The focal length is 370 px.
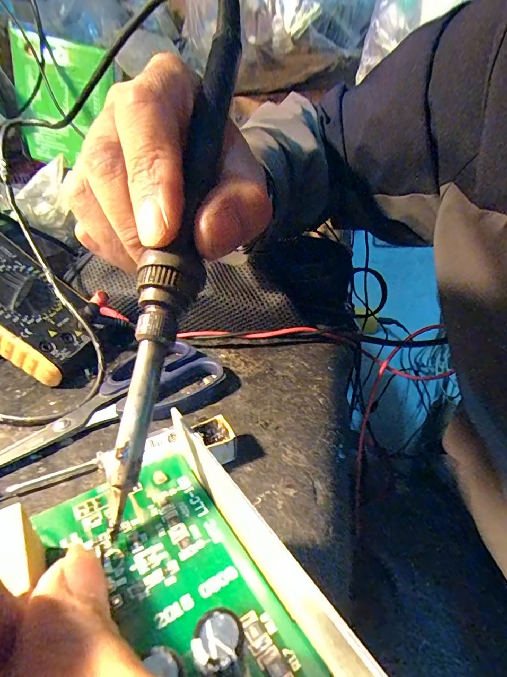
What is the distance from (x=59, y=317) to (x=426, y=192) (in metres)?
0.291

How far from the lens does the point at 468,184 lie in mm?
230

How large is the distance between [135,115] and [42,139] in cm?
45.9

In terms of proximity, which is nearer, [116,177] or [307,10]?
[116,177]

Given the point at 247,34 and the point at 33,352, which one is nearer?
the point at 33,352

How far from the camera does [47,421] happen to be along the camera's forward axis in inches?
9.21

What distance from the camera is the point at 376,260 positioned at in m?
0.677

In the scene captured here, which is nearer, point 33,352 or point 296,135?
point 33,352

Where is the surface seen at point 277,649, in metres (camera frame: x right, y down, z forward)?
(0.005, 0.068, 0.079)

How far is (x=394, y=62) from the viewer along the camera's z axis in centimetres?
29.0

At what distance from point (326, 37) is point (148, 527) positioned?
0.463 metres

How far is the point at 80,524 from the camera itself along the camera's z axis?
107mm

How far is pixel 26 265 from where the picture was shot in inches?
11.61

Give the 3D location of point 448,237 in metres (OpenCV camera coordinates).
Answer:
(0.129, -0.067, 0.251)

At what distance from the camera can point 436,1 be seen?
1.148ft

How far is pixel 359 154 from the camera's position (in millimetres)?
309

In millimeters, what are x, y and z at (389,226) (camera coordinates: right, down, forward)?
(125, -104, 349)

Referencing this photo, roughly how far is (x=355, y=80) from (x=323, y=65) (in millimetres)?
40

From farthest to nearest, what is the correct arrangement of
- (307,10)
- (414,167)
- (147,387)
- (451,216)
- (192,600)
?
(307,10)
(414,167)
(451,216)
(147,387)
(192,600)

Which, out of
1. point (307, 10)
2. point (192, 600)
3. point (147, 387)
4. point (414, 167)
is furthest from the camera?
point (307, 10)

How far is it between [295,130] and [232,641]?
1.032ft

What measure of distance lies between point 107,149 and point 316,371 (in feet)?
0.669

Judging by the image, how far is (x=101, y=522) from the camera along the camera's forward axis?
108mm
